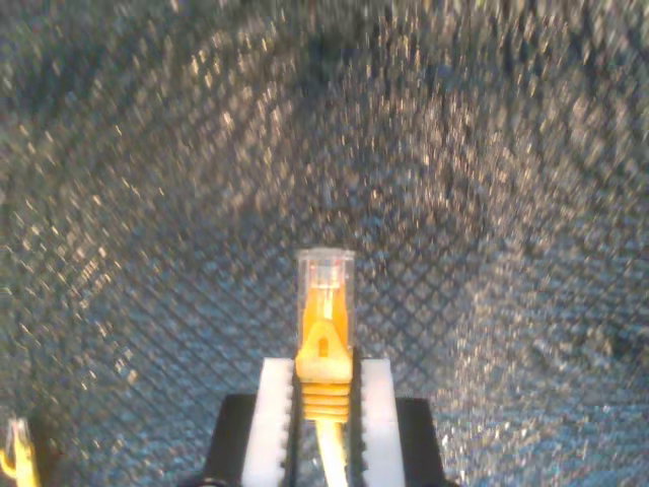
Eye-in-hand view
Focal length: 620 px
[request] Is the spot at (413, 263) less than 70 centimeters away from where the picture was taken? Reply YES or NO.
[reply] YES
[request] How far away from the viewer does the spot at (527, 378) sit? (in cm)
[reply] I'd say 31.9 centimeters.
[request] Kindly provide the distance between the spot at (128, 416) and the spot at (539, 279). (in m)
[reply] About 0.231 meters apart.
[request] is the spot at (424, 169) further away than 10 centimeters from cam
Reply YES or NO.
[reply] YES
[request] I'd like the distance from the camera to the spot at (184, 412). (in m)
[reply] Roughly 0.337 meters from the viewpoint.
